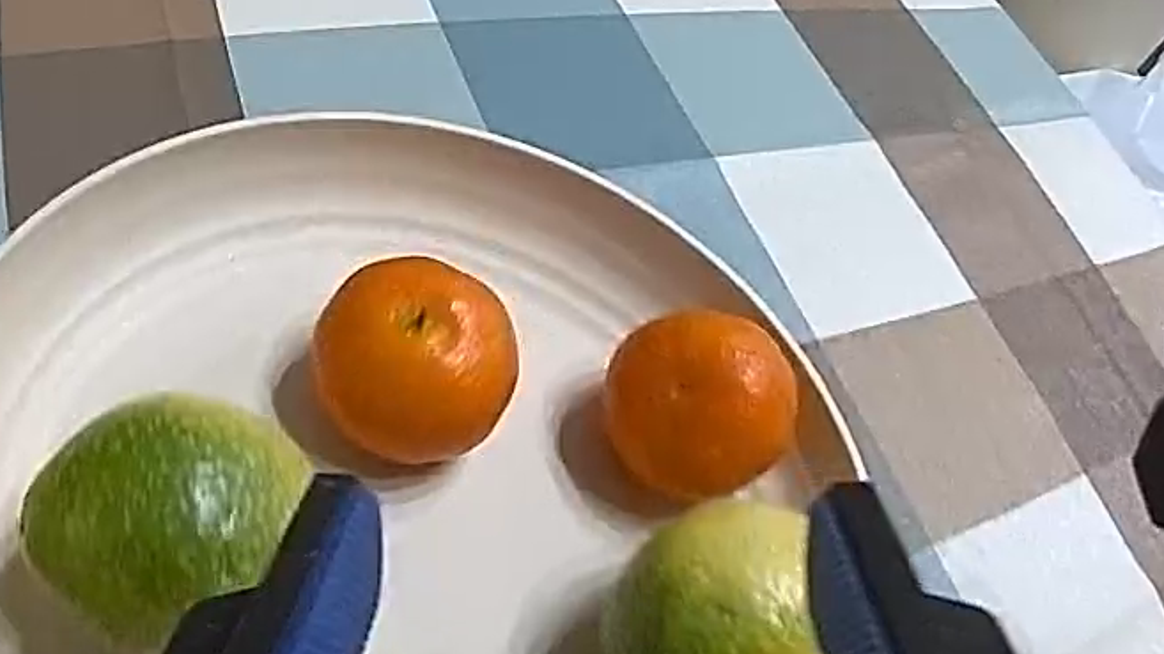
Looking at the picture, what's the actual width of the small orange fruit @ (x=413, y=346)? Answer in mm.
46 millimeters

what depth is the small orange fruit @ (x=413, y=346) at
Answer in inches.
9.3 inches

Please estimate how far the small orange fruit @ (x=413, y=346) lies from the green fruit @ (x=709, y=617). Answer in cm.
8.7 centimeters

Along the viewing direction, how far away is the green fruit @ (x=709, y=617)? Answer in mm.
200 millimeters

